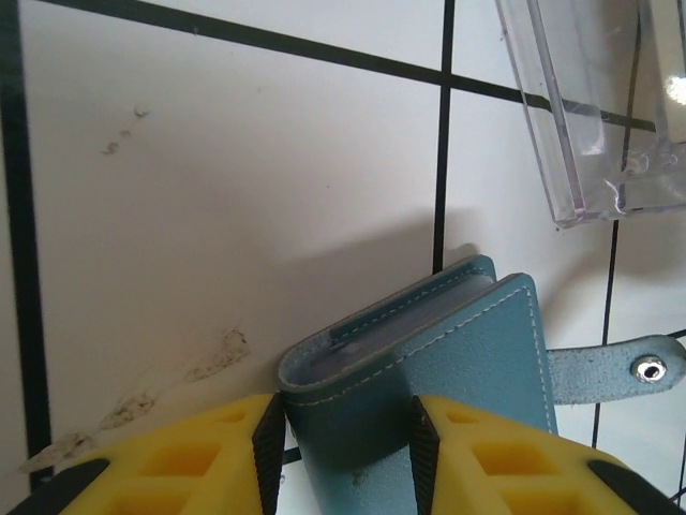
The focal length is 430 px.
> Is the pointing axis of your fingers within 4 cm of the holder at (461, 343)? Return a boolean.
True
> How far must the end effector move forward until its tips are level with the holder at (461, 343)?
About 1.1 cm.
